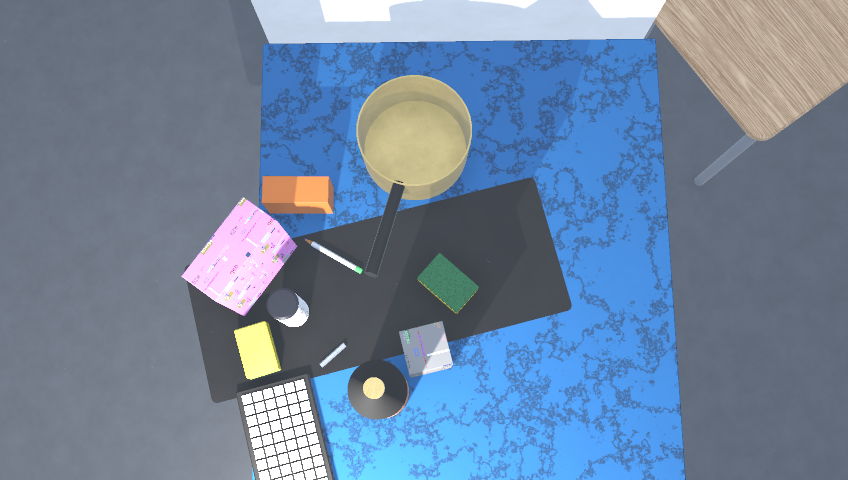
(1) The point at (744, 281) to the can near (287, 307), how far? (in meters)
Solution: 1.50 metres
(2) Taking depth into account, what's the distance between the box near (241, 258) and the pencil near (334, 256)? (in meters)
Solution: 0.24 metres
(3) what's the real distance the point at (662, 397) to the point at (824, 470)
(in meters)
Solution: 1.09 metres
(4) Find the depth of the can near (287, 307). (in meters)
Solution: 1.41 metres
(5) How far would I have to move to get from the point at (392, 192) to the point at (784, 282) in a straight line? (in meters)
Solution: 1.44 metres
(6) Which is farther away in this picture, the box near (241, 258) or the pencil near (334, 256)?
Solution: the pencil
